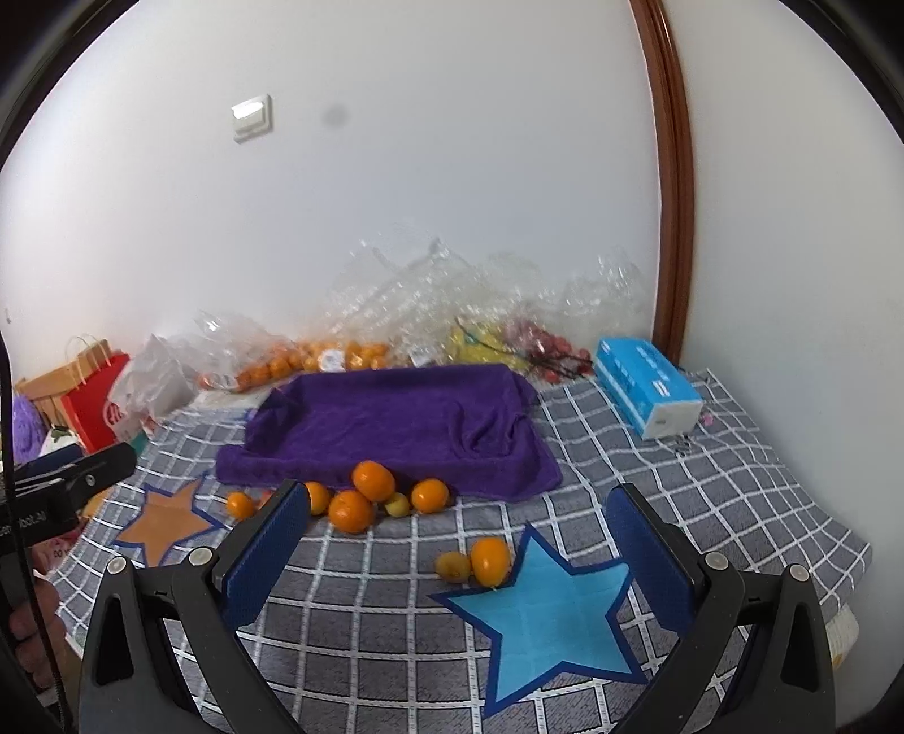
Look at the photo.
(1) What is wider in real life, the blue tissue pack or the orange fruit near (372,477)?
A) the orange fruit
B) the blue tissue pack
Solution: B)
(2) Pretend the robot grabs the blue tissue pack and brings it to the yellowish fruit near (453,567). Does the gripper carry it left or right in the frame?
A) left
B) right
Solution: A)
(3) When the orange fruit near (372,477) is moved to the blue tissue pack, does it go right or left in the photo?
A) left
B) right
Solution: B)
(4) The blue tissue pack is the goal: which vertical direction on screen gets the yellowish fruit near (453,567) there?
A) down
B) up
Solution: B)
